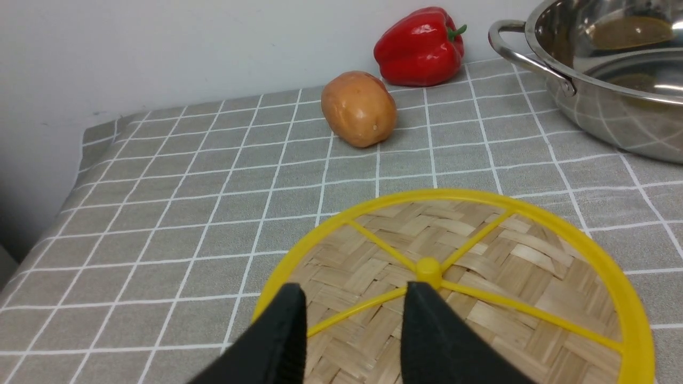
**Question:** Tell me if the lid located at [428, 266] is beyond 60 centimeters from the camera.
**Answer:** nope

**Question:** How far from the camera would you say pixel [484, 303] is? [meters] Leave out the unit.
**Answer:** 0.271

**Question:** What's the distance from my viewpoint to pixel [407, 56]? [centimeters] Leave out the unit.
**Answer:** 47.8

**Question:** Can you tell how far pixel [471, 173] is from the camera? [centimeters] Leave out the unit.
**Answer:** 37.9

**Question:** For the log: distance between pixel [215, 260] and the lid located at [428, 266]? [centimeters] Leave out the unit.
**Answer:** 15.9

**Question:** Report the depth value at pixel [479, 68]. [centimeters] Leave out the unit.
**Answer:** 50.8

